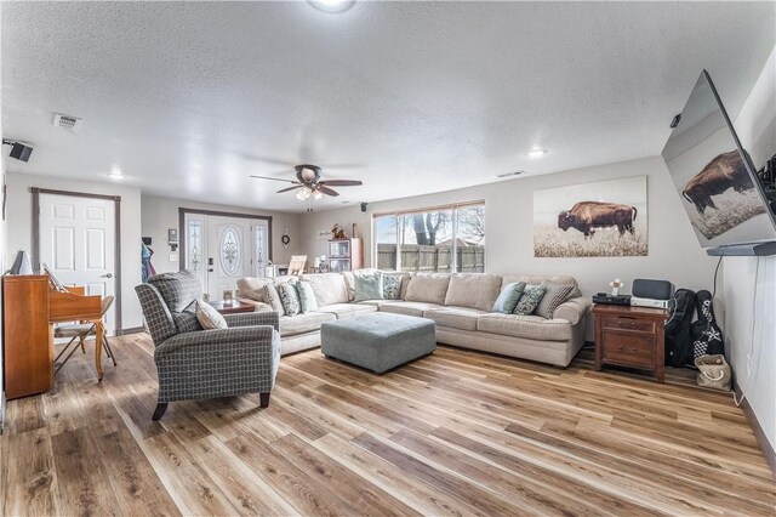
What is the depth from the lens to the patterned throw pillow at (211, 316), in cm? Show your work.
Opposite edges: (197, 300), (228, 328)
Actual span across the line of sight ≈ 31.7 cm
Span in the image = √((228 − 197)² + (328 − 300)²) = 42 px
Focal length ≈ 330 px
Depth = focal length × actual span / span in the image = 330 × 31.7 / 42 = 249.1 cm
